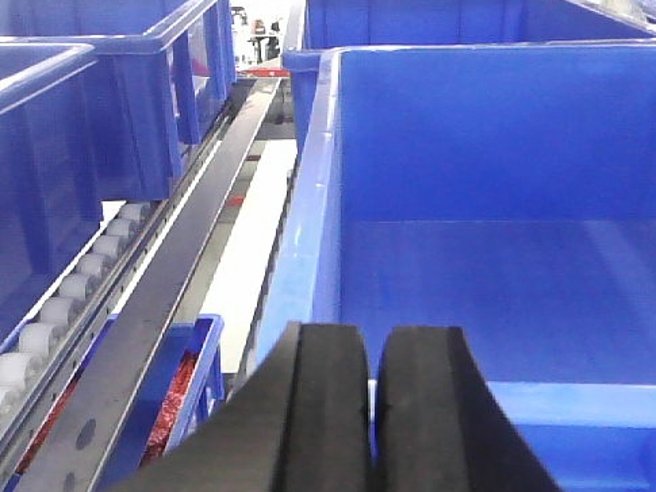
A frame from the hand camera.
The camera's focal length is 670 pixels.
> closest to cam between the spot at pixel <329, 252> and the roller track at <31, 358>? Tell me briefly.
The spot at pixel <329, 252> is in front.
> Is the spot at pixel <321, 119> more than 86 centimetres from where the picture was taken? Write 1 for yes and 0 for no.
0
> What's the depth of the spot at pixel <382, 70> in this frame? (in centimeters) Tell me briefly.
Depth: 55.6 centimetres.
